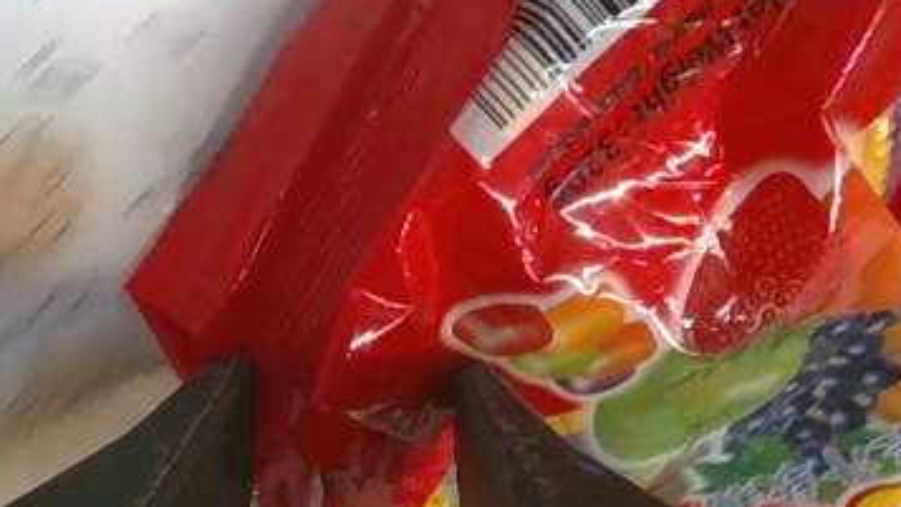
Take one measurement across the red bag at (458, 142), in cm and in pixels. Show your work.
Physical size ≈ 9.9 cm
Endpoints: (213, 168), (898, 96)
Apparent size = sqrt((898 - 213)^2 + (168 - 96)^2) = 689 px
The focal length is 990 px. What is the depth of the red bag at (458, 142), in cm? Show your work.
Distance from the camera = focal length * physical size / apparent size = 990 * 9.9 / 689 = 14.2 cm
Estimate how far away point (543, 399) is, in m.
0.145
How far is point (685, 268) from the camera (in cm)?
13.7
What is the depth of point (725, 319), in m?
0.144
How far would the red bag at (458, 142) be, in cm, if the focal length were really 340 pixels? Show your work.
Distance from the camera = focal length * physical size / apparent size = 340 * 9.9 / 689 = 4.9 cm
